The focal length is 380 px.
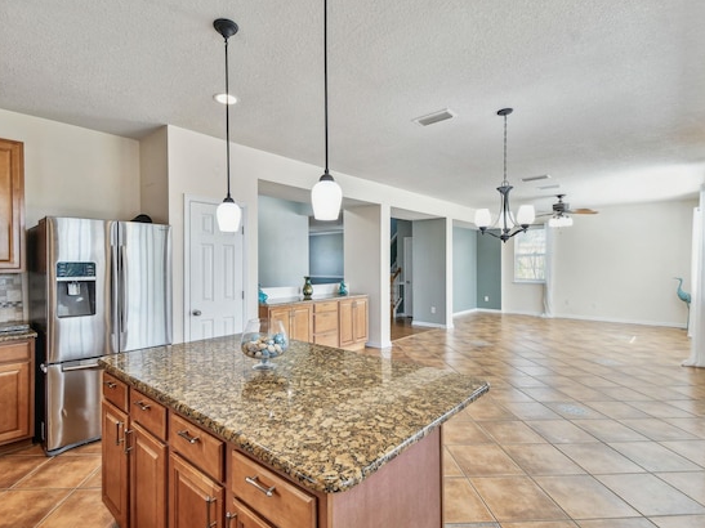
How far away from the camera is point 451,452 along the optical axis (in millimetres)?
2811

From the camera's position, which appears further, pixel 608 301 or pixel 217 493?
pixel 608 301

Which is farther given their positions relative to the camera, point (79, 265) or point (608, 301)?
point (608, 301)

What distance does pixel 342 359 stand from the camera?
2.01 metres

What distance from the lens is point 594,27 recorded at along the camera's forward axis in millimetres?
2080

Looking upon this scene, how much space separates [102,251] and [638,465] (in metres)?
4.08

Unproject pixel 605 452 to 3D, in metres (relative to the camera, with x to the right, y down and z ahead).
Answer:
(1.81, 1.36, 2.83)

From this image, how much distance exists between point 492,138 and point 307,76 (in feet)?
6.99

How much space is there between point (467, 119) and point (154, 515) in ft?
11.2

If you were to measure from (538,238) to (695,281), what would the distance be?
185 inches

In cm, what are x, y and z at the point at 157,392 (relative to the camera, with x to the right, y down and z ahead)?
(-76, 50, 146)

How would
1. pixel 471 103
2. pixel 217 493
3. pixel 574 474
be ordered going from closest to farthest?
1. pixel 217 493
2. pixel 574 474
3. pixel 471 103

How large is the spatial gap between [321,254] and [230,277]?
729cm

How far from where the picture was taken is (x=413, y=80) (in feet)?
8.60

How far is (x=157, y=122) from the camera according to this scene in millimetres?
3272

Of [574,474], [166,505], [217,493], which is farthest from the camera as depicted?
[574,474]

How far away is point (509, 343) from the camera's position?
21.6 feet

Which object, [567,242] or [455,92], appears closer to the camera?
[455,92]

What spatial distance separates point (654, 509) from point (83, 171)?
477 cm

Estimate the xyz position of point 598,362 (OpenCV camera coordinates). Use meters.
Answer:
(3.33, 1.34, 5.35)

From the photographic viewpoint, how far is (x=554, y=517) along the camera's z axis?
2.11 meters

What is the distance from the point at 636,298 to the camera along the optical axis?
8396 millimetres

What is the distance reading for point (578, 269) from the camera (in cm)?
909
